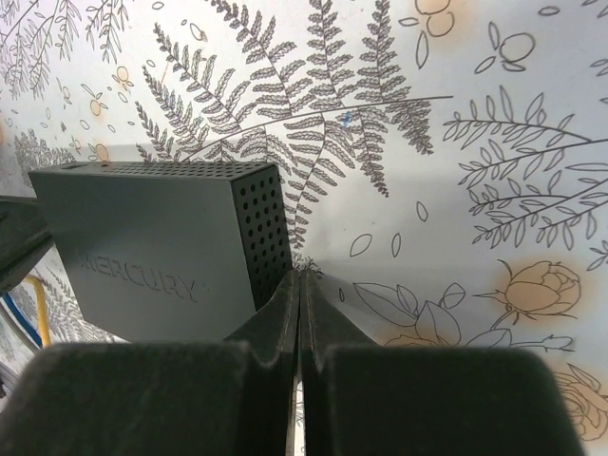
Is point (390, 289) in front of point (158, 287), as seen from the camera? Answer in JSON.
=> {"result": true}
Is point (319, 82) in front of the switch at (152, 247), as seen from the camera? Answer in JSON.
=> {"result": true}
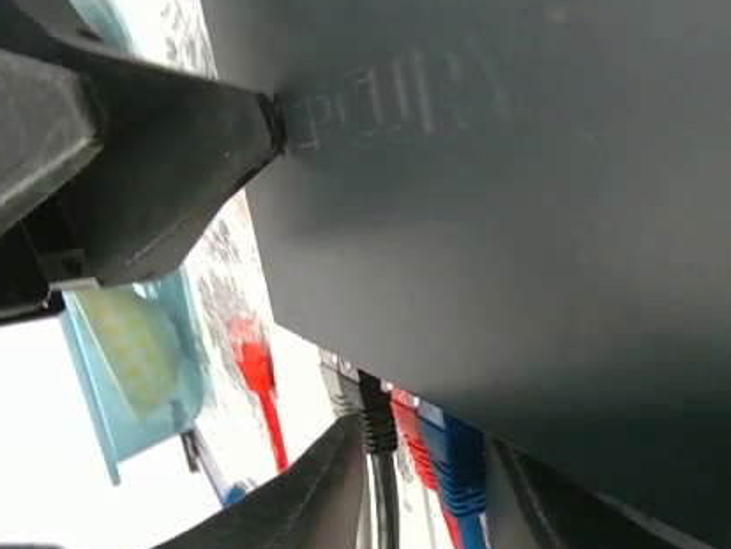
Is the blue plug at (456, 472) in front of the switch at (571, 175), as seen from the camera? Answer in JSON.
=> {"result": false}
Is the red plug at (417, 440) in front of point (541, 362), as seen from the camera? Answer in JSON.
=> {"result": false}
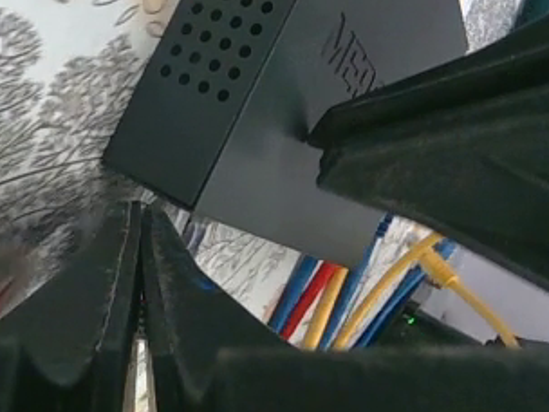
Is point (38, 118) in front of point (398, 105), as seen from the camera? Answer in JSON.
=> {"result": true}
Is point (405, 311) in front of point (55, 246), as seen from the camera? Answer in JSON.
=> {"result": false}
